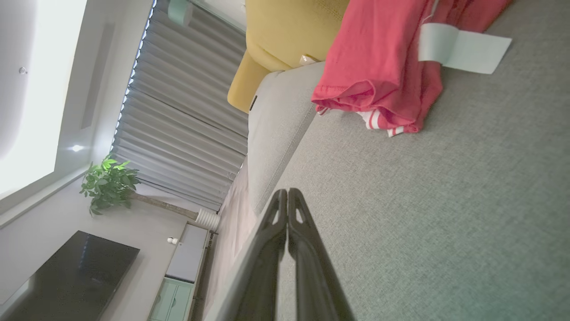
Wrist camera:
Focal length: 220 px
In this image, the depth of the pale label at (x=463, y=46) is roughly 151 millimeters.
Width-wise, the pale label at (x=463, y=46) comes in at 26 millimeters.
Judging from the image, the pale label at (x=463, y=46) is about 55 millimeters long.
